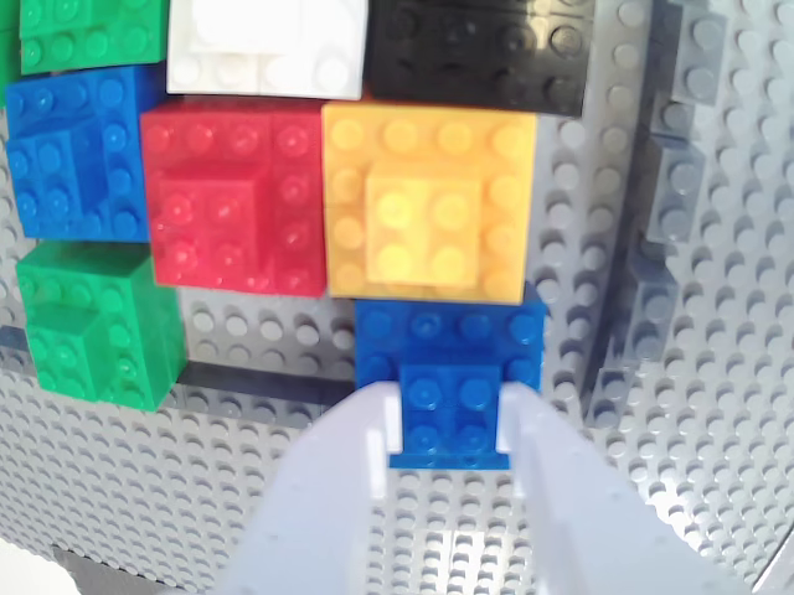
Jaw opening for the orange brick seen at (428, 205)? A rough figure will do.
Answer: About 0.03 m
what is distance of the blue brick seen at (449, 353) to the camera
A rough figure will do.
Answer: About 0.12 m
